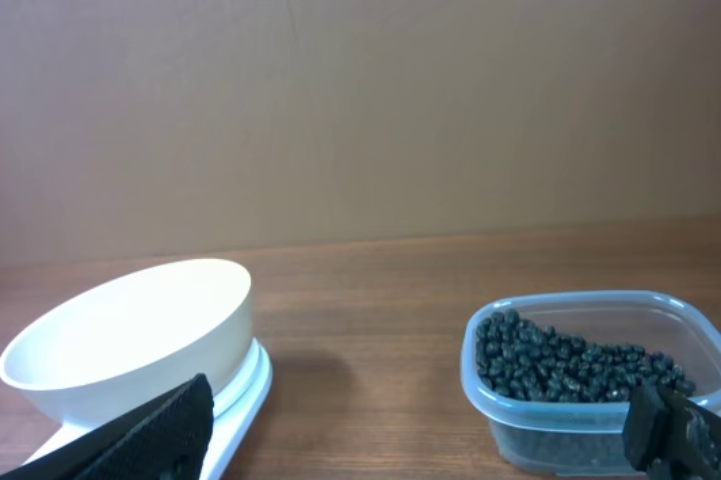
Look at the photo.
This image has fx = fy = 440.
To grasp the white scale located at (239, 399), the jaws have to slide left.
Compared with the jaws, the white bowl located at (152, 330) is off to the left.
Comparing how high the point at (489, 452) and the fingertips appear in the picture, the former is lower.
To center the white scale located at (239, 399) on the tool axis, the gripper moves 0.148 meters to the left and 0.182 meters down.
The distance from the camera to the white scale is 0.342 meters.
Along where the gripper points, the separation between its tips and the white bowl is 0.257 meters.
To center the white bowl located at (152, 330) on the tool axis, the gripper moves 0.253 meters to the left and 0.167 meters down.
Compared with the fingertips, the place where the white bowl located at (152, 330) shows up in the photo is higher.
